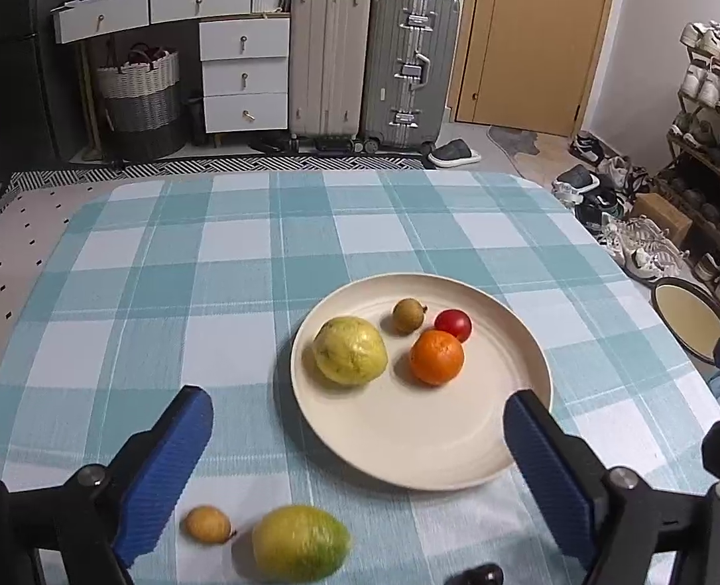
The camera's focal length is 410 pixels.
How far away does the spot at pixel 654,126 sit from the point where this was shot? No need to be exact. 1956 mm
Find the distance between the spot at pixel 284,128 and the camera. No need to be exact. 1866 mm
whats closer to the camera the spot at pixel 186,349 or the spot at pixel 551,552 The spot at pixel 551,552
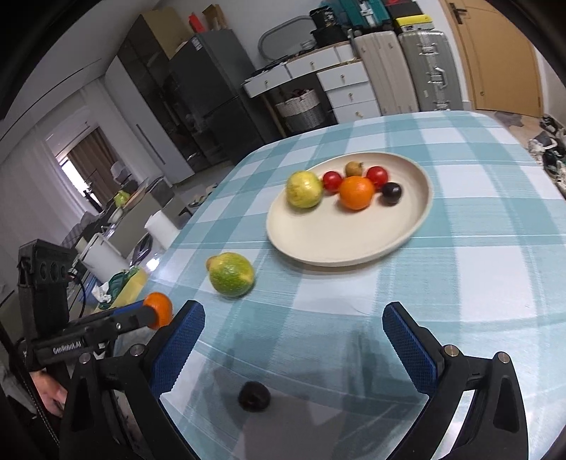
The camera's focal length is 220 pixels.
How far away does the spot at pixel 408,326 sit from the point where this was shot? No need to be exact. 82 mm
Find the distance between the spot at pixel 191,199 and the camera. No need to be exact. 2271 mm
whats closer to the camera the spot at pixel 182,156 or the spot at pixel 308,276 The spot at pixel 308,276
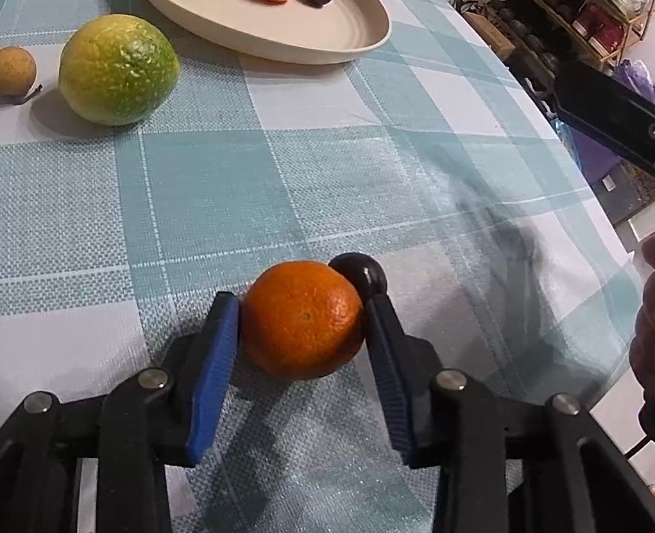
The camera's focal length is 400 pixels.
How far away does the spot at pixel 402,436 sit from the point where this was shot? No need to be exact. 77 mm
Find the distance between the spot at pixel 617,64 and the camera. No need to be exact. 1410 mm
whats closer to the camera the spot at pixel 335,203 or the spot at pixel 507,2 The spot at pixel 335,203
